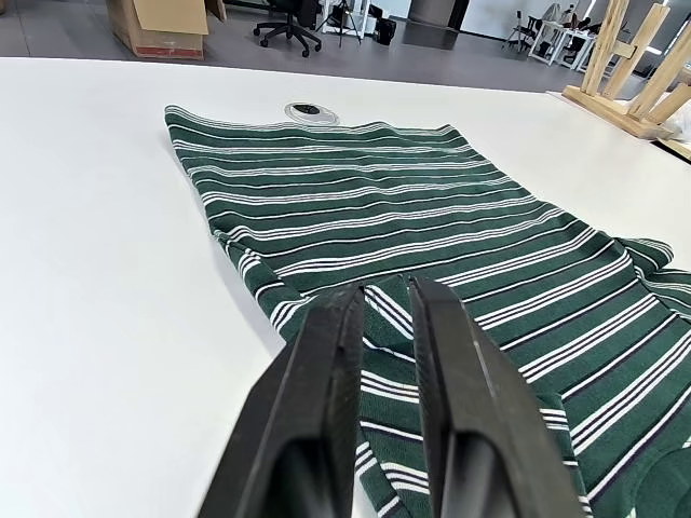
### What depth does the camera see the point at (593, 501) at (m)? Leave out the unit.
0.158

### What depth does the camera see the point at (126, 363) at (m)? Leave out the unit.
0.160

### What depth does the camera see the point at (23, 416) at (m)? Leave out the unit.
0.133

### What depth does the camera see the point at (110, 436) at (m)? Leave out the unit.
0.139

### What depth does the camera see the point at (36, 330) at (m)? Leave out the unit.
0.159

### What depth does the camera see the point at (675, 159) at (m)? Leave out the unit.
0.665

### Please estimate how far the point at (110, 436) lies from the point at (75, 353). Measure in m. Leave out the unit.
0.047

